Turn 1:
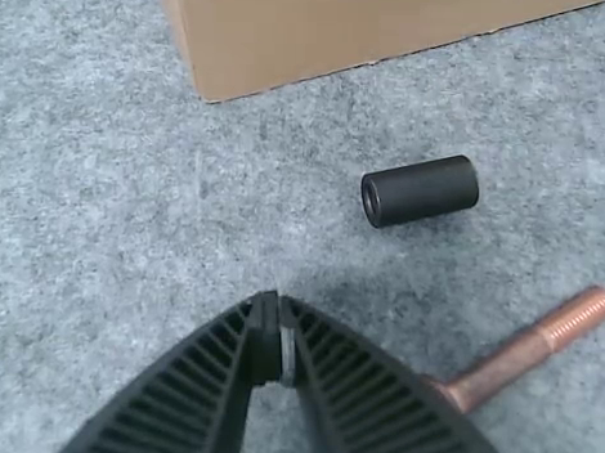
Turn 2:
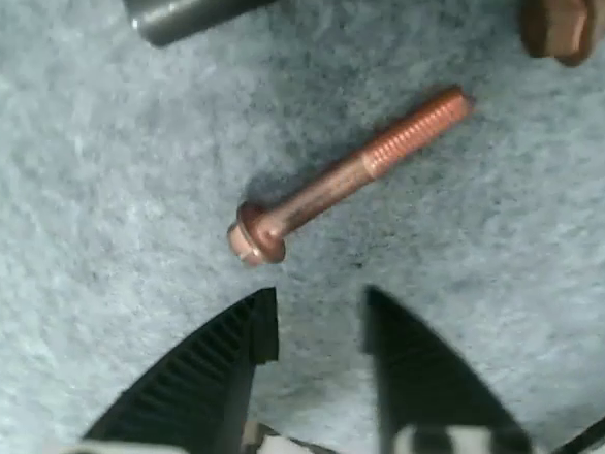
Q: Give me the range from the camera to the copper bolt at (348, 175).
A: Roughly 13 cm.
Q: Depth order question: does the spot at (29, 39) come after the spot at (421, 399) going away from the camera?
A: Yes.
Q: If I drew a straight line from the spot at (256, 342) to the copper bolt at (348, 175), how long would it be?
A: Roughly 5 cm.
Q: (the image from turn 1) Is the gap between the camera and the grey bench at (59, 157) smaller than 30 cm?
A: Yes.
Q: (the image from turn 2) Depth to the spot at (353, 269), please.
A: Roughly 16 cm.
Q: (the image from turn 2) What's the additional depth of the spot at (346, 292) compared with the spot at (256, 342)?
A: Roughly 5 cm.
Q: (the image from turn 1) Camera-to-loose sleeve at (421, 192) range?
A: Roughly 18 cm.
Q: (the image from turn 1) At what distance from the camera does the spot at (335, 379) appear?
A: Roughly 10 cm.
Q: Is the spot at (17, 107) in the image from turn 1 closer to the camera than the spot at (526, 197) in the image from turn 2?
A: No.
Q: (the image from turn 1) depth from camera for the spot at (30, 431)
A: Roughly 16 cm.
